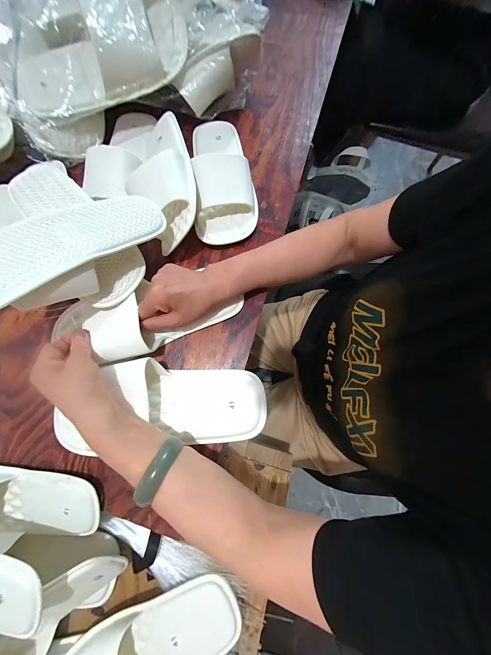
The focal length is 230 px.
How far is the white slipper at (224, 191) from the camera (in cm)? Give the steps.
Opposite edges: (220, 120), (226, 245)
Real size across the view ≈ 20.0 cm
Size in pixels = √((226 - 220)² + (245 - 120)²) = 125 px
Distance = focal length · real size / size in pixels = 230 · 20.0 / 125 = 36.8 cm
